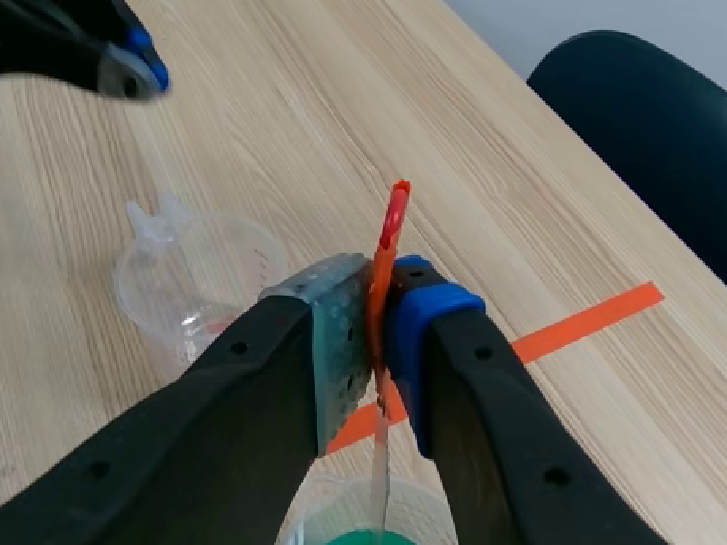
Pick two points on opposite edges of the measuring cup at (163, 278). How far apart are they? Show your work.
True span ≈ 8.3 cm
Edge pixels: (126, 313), (233, 216)
Span in pixels = √((233 − 126)² + (313 − 216)²) = 144 px
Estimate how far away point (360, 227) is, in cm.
50.5
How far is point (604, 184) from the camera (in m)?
0.584
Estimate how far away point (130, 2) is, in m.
0.660
